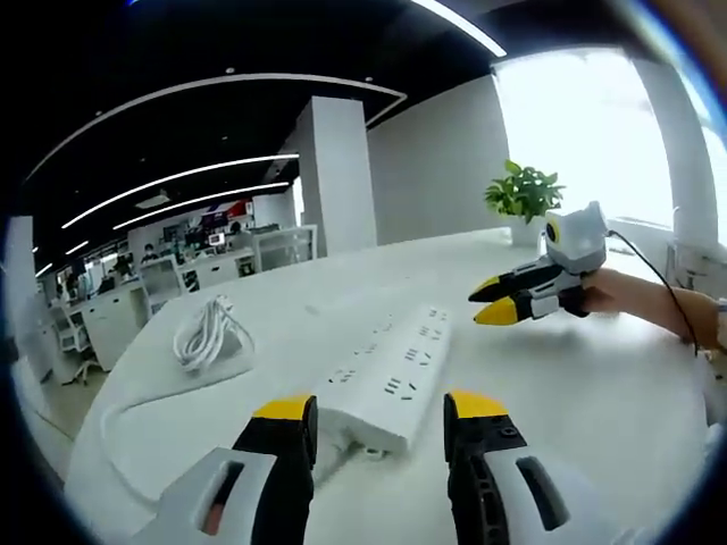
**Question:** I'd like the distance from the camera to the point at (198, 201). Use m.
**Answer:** 4.278 m

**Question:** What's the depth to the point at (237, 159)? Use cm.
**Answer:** 376.0 cm

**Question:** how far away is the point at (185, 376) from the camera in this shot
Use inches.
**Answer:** 8.1 in

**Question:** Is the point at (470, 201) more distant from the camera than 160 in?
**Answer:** no

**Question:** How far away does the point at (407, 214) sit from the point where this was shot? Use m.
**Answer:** 3.369 m

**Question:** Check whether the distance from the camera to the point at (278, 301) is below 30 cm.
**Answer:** no

